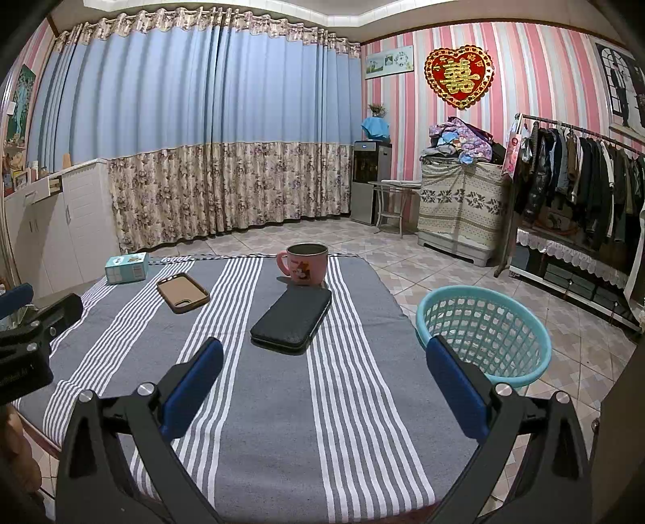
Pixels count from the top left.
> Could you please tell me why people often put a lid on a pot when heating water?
A lid traps heat and steam, so the water boils sooner.
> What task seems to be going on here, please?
Grippers seem to be positioned to handle the items on the striped cover, though nothing is clearly being held yet.
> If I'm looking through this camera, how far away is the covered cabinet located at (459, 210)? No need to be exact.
1.8 m.
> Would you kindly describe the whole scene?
This is a room with a tiled floor, pink striped wallpaper and long blue curtains with a floral lower section. In front is a flat surface with a grey and white striped cover, holding a mug, a black case, a brown object and a small box. Dark clothes hang on a rack to the right, and robot grippers reach in from the edges.
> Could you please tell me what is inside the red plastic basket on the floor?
The basket is light blue, not red, and looks empty.
